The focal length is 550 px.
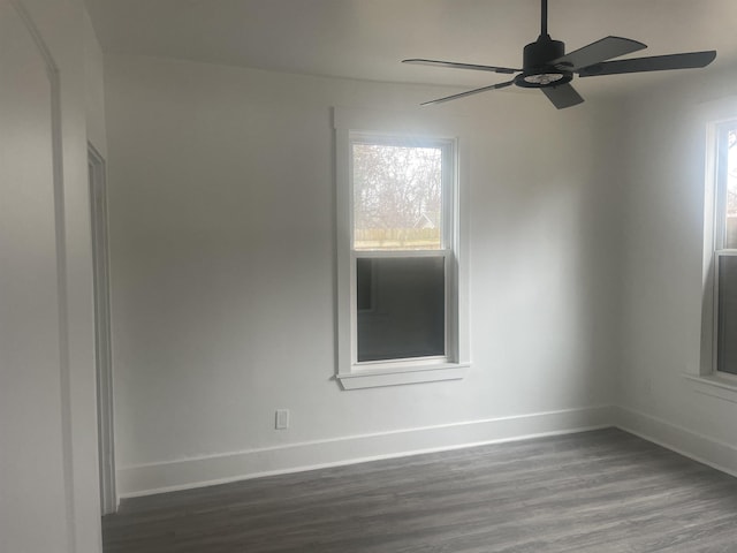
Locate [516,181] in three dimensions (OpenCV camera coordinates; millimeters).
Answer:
(1106, -710, 4121)

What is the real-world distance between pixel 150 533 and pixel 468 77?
3.31m

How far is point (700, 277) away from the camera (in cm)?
376

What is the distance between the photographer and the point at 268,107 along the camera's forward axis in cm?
350

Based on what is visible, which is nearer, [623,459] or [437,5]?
[437,5]

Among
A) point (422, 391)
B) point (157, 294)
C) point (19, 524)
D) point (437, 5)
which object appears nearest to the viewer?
point (19, 524)

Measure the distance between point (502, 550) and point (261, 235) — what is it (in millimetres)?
2241

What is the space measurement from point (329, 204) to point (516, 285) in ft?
5.17

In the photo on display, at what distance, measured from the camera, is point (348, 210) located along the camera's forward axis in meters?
3.70

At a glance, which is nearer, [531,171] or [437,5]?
[437,5]

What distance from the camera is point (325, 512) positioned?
311cm

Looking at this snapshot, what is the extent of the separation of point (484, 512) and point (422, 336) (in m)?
1.33

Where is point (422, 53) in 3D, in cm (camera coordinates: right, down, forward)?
(31, -129, 319)

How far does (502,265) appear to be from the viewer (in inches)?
163

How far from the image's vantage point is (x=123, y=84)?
3.19m

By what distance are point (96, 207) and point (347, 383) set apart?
1.89 meters

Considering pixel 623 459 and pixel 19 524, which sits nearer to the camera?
pixel 19 524

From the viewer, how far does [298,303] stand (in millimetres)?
3629

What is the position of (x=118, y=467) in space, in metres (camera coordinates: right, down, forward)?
(-1.48, 1.13, 3.26)

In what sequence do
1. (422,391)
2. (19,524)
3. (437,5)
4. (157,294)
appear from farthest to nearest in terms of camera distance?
(422,391), (157,294), (437,5), (19,524)

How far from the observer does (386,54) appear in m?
3.21

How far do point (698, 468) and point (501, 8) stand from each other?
10.4 ft

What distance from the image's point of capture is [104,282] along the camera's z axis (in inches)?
120
